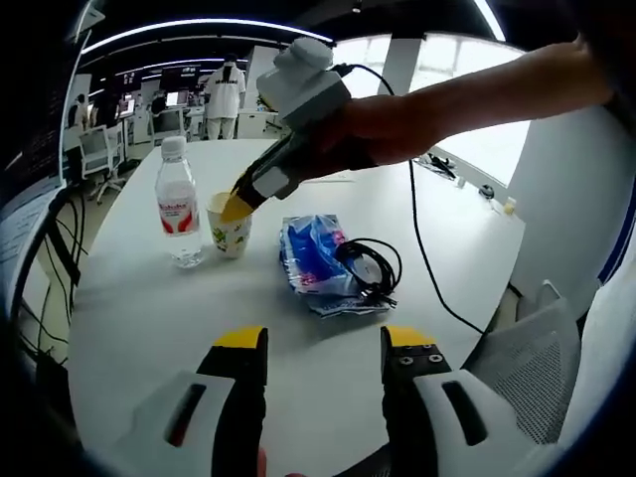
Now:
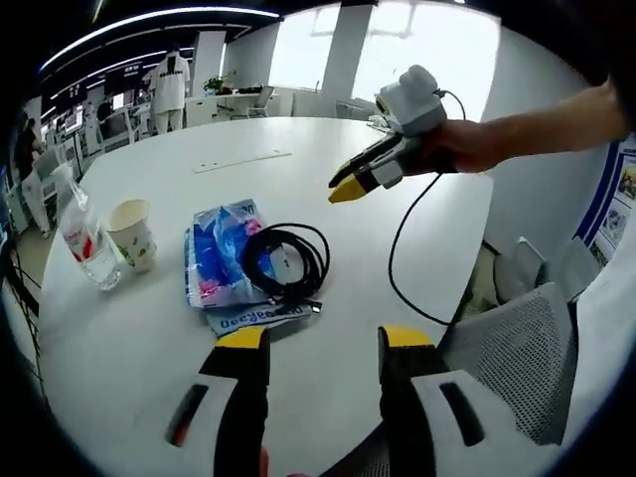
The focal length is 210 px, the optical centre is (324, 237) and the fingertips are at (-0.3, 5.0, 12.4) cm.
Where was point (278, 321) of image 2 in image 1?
[366, 310]
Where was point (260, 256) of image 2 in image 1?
[348, 261]
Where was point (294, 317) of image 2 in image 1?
[377, 309]
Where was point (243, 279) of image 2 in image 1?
[346, 274]
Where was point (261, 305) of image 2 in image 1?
[350, 298]
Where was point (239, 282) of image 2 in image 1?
[342, 276]
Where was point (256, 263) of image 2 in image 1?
[347, 265]
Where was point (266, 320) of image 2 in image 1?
[358, 308]
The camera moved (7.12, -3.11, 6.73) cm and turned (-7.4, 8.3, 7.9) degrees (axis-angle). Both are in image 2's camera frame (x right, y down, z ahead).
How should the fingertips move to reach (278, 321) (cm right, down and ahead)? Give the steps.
Same point in image 1: (366, 310)
Lens distortion: too large to triangulate
Estimated depth ≈ 19.3 cm
Right of the camera ≈ -4.5 cm
Down from the camera ≈ 8.4 cm
From the fingertips = (right, down, depth) - fingertips = (-4.5, 8.4, 19.3) - (-0.3, 5.0, 12.4) = (-4.2, 3.4, 6.9) cm
Between the fingers? no
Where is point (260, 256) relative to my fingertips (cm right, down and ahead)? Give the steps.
Same point in image 1: (348, 261)
Lens distortion: small
Corrected for the turn = (348, 261) rotated by (7.4, -8.3, -7.9) degrees = (319, 232)
Shift in x = 319 - 260 = 59 px
Pixels from centre = 319 - 324 = -5 px
Depth = (focal length · move right - pixels from centre · move ahead) / shift = (210 · 7.12 - (-5) · 6.73) / 59 = (1495.2 - (-33.65)) / 59 = 1528.85 / 59 = 25.9 cm
Right of the camera ≈ -8.1 cm
Down from the camera ≈ 2.5 cm
From the fingertips = (right, down, depth) - fingertips = (-8.1, 2.5, 25.9) - (-0.3, 5.0, 12.4) = (-7.8, -2.5, 13.5) cm
Between the fingers? no
